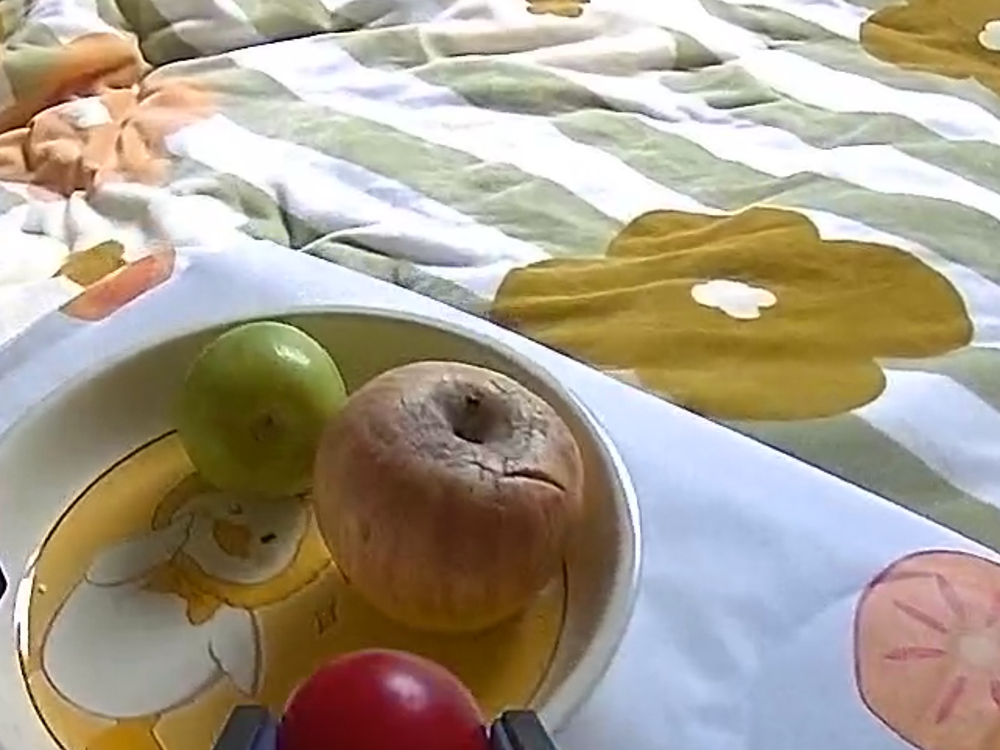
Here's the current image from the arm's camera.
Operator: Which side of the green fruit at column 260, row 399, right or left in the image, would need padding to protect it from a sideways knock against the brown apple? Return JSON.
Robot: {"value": "right"}
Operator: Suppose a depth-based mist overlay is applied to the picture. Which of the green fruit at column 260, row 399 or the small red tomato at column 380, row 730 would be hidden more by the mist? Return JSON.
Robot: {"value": "the green fruit"}
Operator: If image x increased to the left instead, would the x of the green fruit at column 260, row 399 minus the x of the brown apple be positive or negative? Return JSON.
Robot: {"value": "positive"}
